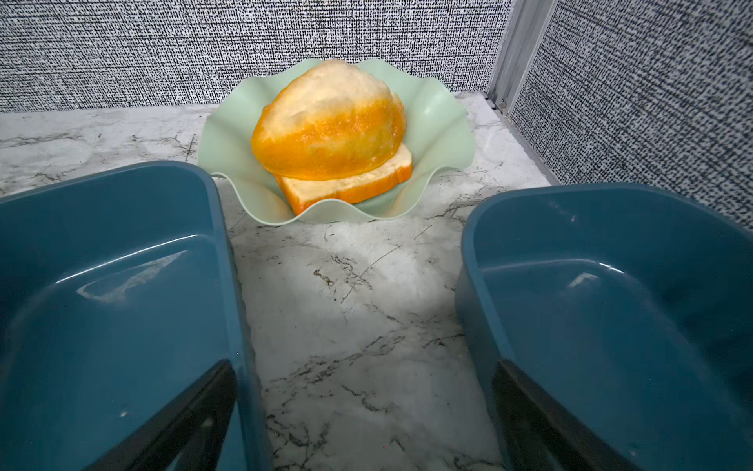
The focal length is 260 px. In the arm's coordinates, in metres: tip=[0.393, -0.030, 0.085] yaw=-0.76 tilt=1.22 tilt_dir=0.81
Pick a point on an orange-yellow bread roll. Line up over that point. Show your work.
Orange-yellow bread roll: at (326, 121)
Spot straight below the gripper: (369, 420)
Offset right in the picture ≈ -0.032 m
Offset up in the picture ≈ 0.154 m
Picture right, in the arm's axes = (cos(yaw), sin(yaw)) = (cos(-0.76), sin(-0.76)) = (0.725, -0.689)
Picture up, in the arm's axes = (-sin(yaw), cos(yaw)) = (0.689, 0.725)
Move = offset right × picture right + offset up × picture up = -0.032 × (0.725, -0.689) + 0.154 × (0.689, 0.725) = (0.083, 0.134) m
New position = tip + move = (0.393, -0.030) + (0.083, 0.134) = (0.476, 0.104) m
Length of the move = √(0.083² + 0.134²) = 0.158 m
Lined up to begin with (within 0.02 m)? 0.158 ≥ 0.02, so no
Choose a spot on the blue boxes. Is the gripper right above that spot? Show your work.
Blue boxes: at (102, 306)
Spot straight below the gripper: (369, 420)
Offset right in the picture ≈ -0.187 m
Offset up in the picture ≈ 0.060 m
Picture right, in the arm's axes = (cos(yaw), sin(yaw)) = (cos(-0.76), sin(-0.76)) = (0.725, -0.689)
Picture up, in the arm's axes = (-sin(yaw), cos(yaw)) = (0.689, 0.725)
Move = offset right × picture right + offset up × picture up = -0.187 × (0.725, -0.689) + 0.060 × (0.689, 0.725) = (-0.094, 0.172) m
New position = tip + move = (0.393, -0.030) + (-0.094, 0.172) = (0.299, 0.142) m
Length of the move = √((-0.094)² + 0.172²) = 0.196 m
Lined up (within 0.02 m)? 0.196 ≥ 0.02, so no
